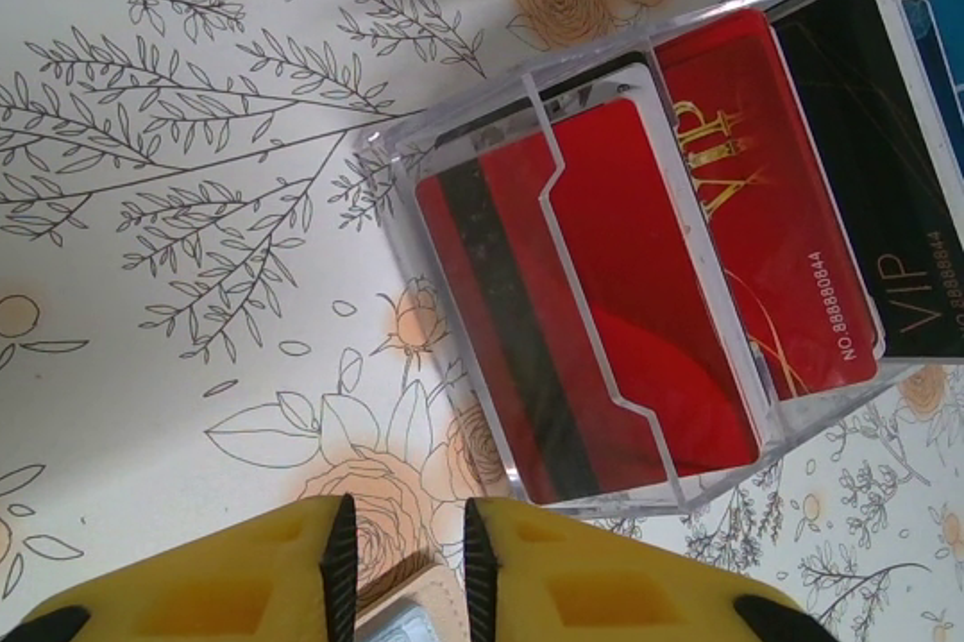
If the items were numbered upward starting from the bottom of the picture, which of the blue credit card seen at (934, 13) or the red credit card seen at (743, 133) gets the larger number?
the blue credit card
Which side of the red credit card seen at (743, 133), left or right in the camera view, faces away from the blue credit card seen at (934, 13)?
left
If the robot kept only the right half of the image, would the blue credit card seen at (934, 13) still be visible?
yes
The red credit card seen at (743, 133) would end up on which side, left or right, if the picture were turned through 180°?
left
